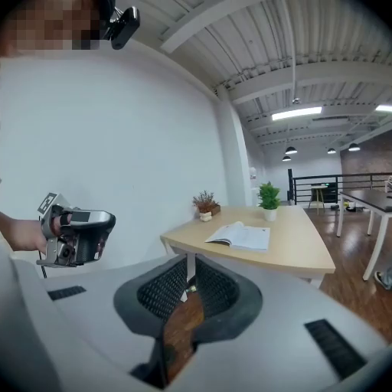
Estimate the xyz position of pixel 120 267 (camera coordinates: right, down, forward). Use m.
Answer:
(-0.483, 0.459, 0.585)

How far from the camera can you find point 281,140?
4.181 meters

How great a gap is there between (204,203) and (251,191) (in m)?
1.556

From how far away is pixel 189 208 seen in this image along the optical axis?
1.155 m

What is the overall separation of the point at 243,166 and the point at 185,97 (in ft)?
4.615

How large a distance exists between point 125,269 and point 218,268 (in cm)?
83.3

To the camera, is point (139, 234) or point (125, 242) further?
point (139, 234)

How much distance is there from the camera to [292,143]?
4.258m

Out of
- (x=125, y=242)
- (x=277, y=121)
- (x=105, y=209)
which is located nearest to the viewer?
(x=105, y=209)

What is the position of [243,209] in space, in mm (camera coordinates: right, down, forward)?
(538, 150, 1254)

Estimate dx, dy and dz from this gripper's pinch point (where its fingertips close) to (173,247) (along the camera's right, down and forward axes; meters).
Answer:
(-0.157, 0.336, 0.716)

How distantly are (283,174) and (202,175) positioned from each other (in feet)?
17.110

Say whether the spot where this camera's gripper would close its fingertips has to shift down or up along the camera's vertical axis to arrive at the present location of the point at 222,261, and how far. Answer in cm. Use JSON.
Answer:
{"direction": "down", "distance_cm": 26.5}

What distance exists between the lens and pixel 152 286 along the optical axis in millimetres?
62

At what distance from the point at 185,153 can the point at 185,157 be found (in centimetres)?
4.3

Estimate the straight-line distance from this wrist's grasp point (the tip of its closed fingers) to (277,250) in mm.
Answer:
558

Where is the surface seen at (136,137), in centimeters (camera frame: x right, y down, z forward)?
(-43.6, -43.2, 73.9)

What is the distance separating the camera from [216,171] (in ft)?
5.437

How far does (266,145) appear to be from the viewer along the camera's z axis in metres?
4.830

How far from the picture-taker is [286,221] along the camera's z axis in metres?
0.716

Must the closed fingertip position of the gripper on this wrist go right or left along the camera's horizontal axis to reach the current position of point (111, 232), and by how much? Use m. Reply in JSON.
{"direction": "left", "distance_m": 0.490}

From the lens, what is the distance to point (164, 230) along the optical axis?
35.31 inches

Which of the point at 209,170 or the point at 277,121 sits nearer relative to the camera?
the point at 209,170

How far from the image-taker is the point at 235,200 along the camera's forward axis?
1.941 meters

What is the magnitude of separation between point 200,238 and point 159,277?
0.693m

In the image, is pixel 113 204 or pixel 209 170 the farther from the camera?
pixel 209 170

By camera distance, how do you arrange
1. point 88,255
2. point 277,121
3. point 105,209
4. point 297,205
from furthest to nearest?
1. point 277,121
2. point 297,205
3. point 105,209
4. point 88,255
